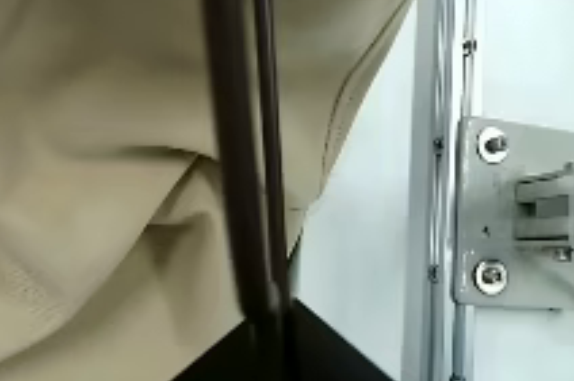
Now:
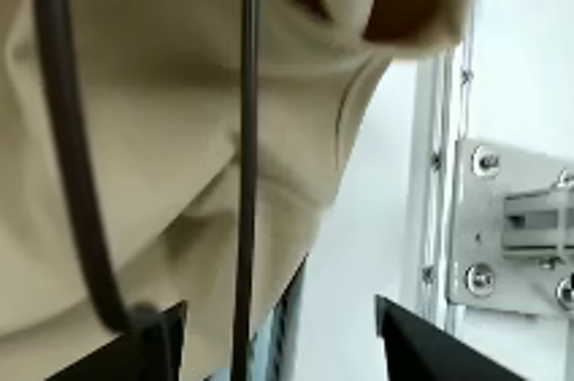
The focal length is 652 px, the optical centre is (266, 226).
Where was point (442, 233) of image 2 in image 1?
[446, 226]
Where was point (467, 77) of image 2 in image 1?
[469, 48]
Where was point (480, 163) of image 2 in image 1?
[486, 146]
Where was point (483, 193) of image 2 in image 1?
[490, 179]
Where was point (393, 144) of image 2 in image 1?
[388, 131]
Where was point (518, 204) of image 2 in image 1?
[530, 189]
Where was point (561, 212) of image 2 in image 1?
[572, 197]
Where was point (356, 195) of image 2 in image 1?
[347, 191]
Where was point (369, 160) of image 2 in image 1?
[361, 151]
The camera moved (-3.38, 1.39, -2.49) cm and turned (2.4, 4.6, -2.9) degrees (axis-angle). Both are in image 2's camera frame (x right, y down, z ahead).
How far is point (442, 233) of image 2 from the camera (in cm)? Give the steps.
Match in image 1: (446, 226)
Lens distortion: small
With the camera's turn undone = (446, 226) rotated by (-2.4, -4.6, 2.9) degrees = (390, 261)
Parallax in x = 390 − 442 = -52 px
Pixels from centre = 390 − 266 = 124 px
Depth = (focal length × move right − pixels from centre × move ahead) ÷ parallax = (652 × (-3.38) − 124 × (-2.49)) ÷ (-52) = (-2203.76 − (-308.76)) ÷ (-52) = -1895 ÷ (-52) = 36.4 cm
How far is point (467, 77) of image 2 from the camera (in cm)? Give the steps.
Match in image 1: (469, 48)
Lens distortion: small
With the camera's turn undone = (469, 48) rotated by (-2.4, -4.6, 2.9) degrees = (419, 89)
Parallax in x = 419 − 467 = -48 px
Pixels from centre = 419 − 266 = 153 px
Depth = (focal length × move right − pixels from centre × move ahead) ÷ parallax = (652 × (-3.38) − 153 × (-2.49)) ÷ (-48) = (-2203.76 − (-380.97)) ÷ (-48) = -1822.79 ÷ (-48) = 38.0 cm
